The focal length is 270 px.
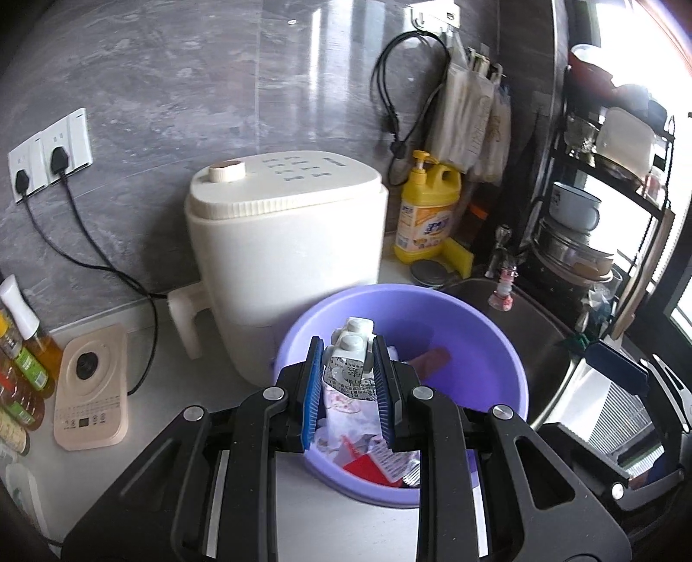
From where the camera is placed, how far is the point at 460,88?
0.381m

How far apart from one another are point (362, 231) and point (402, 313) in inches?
3.56

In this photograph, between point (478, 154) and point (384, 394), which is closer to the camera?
point (384, 394)

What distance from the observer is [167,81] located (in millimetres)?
220

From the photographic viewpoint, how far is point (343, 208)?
0.214 m

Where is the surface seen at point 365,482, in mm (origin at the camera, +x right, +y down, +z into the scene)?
(11, 112, 113)

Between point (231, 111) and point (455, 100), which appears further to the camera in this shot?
point (455, 100)

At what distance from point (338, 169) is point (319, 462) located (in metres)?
0.251

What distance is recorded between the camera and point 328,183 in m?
0.215

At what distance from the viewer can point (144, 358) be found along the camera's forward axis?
0.330 m

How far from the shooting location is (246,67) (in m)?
0.267

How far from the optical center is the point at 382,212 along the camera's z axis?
0.838 ft

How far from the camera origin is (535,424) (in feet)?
0.893

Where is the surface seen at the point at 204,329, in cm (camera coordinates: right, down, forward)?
(-23.6, 8.6, 39.6)

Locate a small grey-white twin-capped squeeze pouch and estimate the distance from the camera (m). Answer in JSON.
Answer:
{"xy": [351, 363], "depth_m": 0.110}

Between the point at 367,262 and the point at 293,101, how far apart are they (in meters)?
0.279

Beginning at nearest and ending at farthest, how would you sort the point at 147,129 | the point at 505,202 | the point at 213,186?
the point at 213,186 → the point at 147,129 → the point at 505,202

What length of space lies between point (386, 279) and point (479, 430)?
1.546 feet
